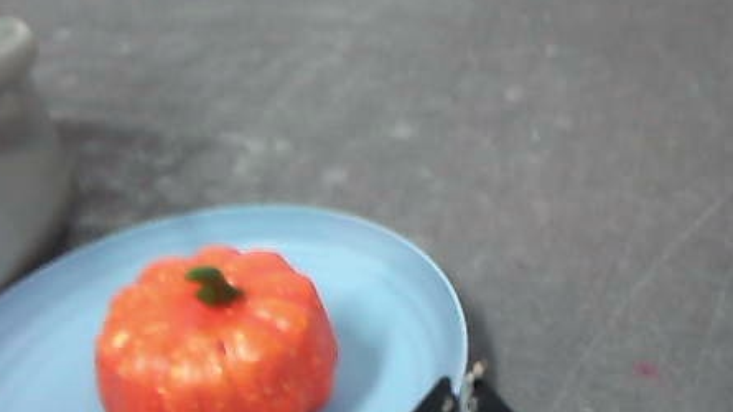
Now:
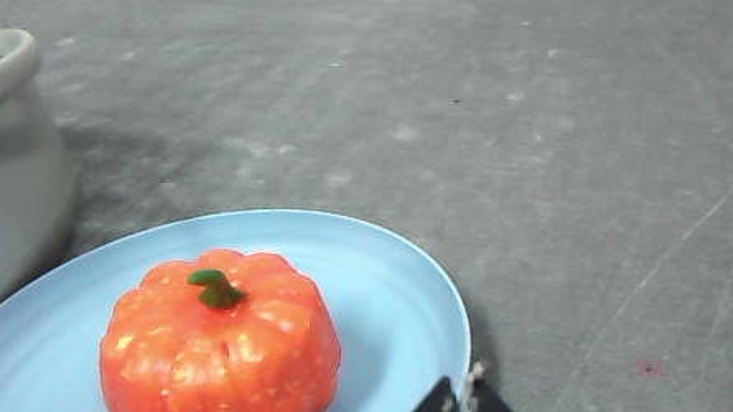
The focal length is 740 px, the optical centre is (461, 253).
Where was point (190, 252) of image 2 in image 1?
[187, 249]
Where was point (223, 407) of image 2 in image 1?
[219, 406]
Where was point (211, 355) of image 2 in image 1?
[208, 353]
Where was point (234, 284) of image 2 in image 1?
[231, 282]
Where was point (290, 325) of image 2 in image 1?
[287, 324]
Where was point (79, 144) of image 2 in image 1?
[75, 138]
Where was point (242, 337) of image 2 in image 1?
[239, 335]
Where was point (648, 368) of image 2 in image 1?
[644, 370]
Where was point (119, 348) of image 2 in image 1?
[115, 345]
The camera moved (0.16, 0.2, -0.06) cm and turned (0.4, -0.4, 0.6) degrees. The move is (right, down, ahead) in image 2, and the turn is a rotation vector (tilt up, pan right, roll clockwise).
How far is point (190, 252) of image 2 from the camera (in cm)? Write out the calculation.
In image 1: (187, 249)
Lens distortion: small
With the camera's turn undone = (187, 249) rotated by (-0.4, 0.4, -0.6) degrees = (193, 257)
Disparity in y = 257 − 252 = 5 px, too small to triangulate
Depth ≈ 35.0 cm
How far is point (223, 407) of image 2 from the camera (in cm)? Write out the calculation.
In image 1: (219, 406)
Lens distortion: small
With the camera's turn undone = (219, 406) rotated by (-0.4, 0.4, -0.6) degrees = (226, 414)
Disparity in y = 414 − 407 = 7 px, too small to triangulate
Depth ≈ 23.5 cm
